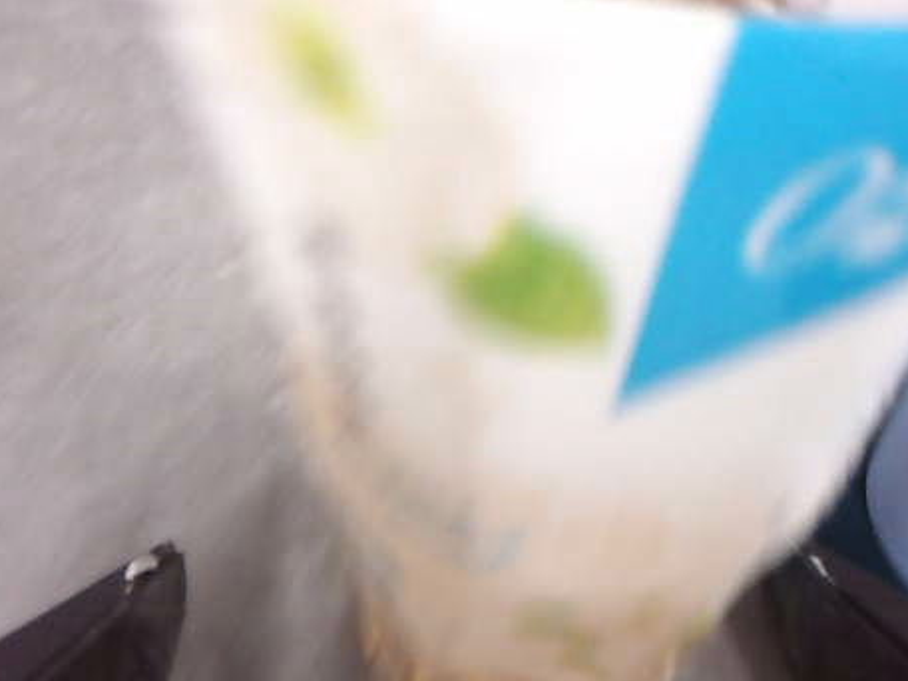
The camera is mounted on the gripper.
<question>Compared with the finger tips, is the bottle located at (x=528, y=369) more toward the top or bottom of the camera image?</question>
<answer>top</answer>
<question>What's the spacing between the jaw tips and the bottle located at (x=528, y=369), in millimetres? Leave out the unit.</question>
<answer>60</answer>
